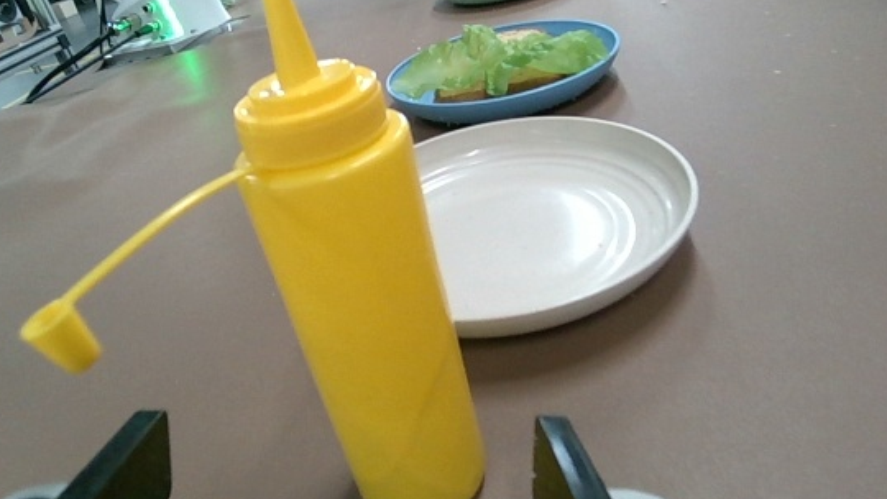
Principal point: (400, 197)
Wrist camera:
Q1. Locate the yellow mustard bottle in 3D relative to the camera. Output x, y, z in cm, where the axes are x right, y up, z forward.
A1. (-1.7, 0.4, 14.7)

Q2. where's the lettuce relative to the fingertips? xyz in cm, axes x right, y up, z forward
A2. (7.9, 17.1, 34.6)

